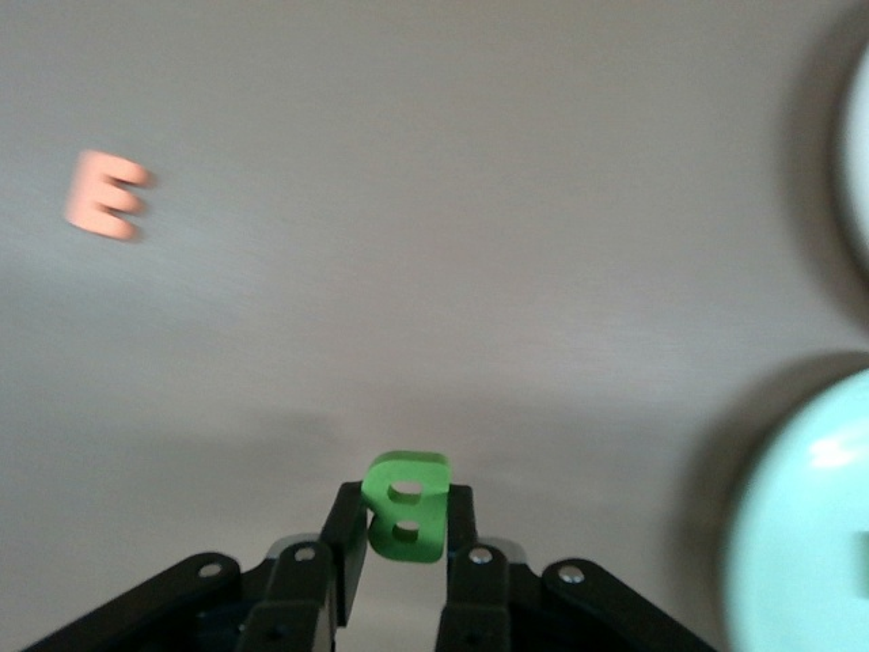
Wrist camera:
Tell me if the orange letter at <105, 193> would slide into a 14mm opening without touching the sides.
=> No
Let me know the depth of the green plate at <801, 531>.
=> 233mm
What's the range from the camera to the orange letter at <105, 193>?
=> 210mm
